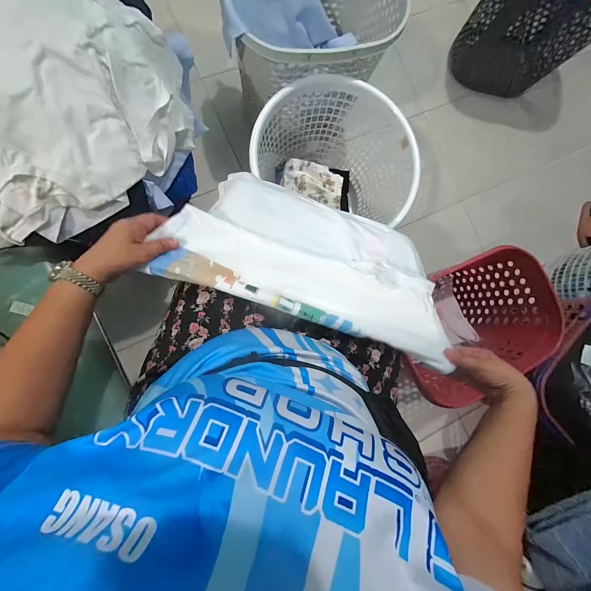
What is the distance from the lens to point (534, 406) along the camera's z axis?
377mm

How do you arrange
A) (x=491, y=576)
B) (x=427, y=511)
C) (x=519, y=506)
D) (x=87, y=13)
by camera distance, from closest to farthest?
(x=427, y=511) < (x=491, y=576) < (x=519, y=506) < (x=87, y=13)

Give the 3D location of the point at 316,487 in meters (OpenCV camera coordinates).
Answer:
(0.016, 0.142, 0.194)

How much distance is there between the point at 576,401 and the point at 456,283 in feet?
1.423

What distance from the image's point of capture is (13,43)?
1.270ft

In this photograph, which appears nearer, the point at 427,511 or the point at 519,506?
the point at 427,511

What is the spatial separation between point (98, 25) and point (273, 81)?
409 mm

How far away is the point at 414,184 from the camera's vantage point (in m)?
0.706

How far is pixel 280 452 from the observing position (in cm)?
20.3

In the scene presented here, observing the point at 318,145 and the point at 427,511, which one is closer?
the point at 427,511

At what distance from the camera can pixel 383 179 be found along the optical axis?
83.9 centimetres

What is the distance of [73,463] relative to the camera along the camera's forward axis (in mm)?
180

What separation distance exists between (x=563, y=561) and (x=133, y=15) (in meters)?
0.939

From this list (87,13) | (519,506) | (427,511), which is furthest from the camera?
(87,13)

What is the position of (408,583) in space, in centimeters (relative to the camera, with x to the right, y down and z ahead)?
(7.2, 18.2, 16.5)

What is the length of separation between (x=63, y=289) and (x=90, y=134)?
28.0 cm

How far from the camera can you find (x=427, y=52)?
1.020 m

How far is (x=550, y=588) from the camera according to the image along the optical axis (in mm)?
267

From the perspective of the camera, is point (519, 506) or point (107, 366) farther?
point (107, 366)

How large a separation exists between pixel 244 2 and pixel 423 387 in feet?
3.281

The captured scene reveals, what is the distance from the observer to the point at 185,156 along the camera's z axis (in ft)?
1.890

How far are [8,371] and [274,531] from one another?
0.334m

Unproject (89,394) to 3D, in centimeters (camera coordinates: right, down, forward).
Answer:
(-36.2, 17.5, 46.1)
